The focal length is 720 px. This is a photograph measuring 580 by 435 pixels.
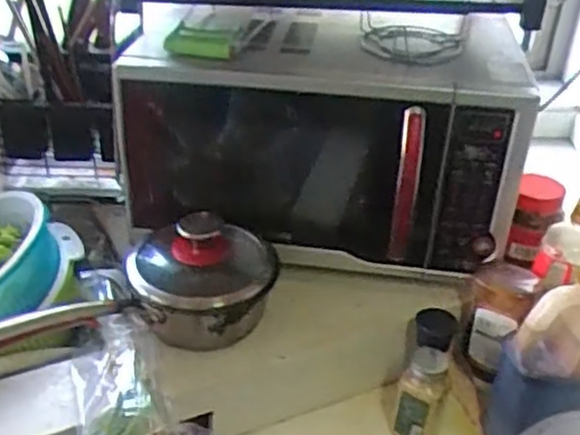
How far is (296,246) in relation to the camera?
0.919 m

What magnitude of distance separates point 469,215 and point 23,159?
2.124 ft

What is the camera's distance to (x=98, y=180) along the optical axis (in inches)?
42.02

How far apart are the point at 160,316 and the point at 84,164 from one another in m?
0.367

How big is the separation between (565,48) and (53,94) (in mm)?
1047

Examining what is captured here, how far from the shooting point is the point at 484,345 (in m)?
0.896

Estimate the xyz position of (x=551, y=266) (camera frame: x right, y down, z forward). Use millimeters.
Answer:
(313, 59, 883)

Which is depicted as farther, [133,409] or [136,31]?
[136,31]

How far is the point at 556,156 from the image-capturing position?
4.278 feet

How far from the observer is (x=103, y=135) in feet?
3.396

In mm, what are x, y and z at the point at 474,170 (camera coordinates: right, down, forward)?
(211, -54, 836)

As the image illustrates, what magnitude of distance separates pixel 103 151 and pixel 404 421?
56.6cm

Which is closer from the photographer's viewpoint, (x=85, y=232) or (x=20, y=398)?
(x=20, y=398)

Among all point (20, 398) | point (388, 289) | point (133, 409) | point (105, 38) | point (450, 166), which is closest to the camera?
point (133, 409)

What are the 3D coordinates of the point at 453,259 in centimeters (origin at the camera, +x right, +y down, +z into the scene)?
(20.1, 5.2, 90.2)

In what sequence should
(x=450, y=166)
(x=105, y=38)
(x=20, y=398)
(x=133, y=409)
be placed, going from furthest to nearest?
1. (x=105, y=38)
2. (x=450, y=166)
3. (x=20, y=398)
4. (x=133, y=409)

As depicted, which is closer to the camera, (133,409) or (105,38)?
(133,409)

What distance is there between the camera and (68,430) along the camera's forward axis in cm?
71.5

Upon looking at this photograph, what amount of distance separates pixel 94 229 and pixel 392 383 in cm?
47.8

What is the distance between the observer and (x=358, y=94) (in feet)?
2.701

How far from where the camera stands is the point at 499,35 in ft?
3.410

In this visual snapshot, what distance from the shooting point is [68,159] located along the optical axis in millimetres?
1048

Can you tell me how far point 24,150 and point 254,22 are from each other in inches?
15.15
